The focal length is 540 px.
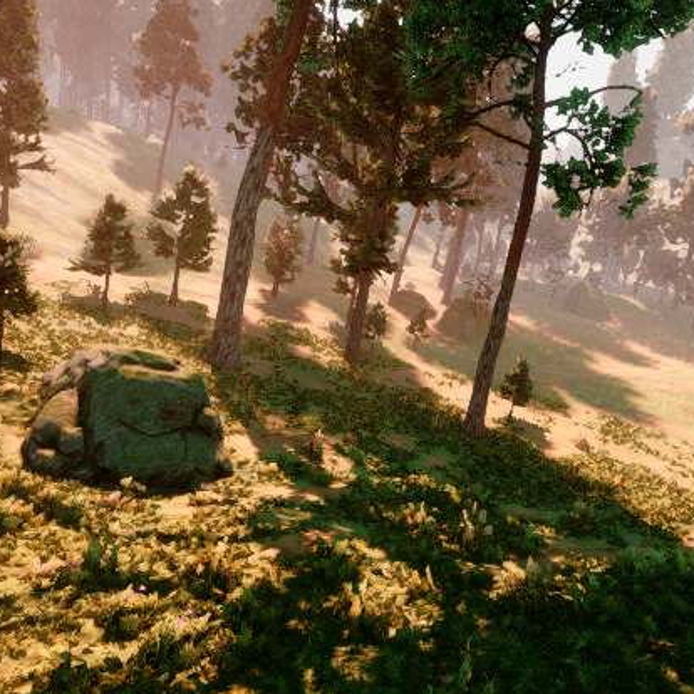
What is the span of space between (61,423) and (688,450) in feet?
108

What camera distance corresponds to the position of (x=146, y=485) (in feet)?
39.1

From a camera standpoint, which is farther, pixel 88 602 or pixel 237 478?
pixel 237 478

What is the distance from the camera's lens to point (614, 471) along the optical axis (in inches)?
895

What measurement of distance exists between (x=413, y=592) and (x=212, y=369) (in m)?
17.8

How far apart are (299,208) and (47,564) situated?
88.3ft

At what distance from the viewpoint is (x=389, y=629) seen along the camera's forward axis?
683cm

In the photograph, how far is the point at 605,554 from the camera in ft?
37.4

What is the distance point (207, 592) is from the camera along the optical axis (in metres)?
7.49

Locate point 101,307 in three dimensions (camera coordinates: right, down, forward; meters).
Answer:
(-12.68, -2.26, 30.25)

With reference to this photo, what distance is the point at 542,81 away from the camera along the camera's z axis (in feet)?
64.4

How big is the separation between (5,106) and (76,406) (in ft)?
121

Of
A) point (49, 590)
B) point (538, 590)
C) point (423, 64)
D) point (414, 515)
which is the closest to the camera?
point (538, 590)

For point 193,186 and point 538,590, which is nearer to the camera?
point 538,590

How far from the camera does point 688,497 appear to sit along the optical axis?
2176 cm

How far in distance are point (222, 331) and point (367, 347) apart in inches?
668

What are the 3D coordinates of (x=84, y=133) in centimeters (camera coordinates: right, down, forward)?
(-3482, -2917, 7526)

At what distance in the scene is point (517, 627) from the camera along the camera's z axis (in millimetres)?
6689

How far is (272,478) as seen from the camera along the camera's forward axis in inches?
537

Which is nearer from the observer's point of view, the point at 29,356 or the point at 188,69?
the point at 29,356

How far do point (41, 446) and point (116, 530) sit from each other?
373 centimetres

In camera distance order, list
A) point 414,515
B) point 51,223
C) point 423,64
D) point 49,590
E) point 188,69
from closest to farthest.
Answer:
1. point 49,590
2. point 414,515
3. point 423,64
4. point 51,223
5. point 188,69

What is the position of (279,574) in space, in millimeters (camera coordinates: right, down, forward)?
(-888, 3175, 8186)
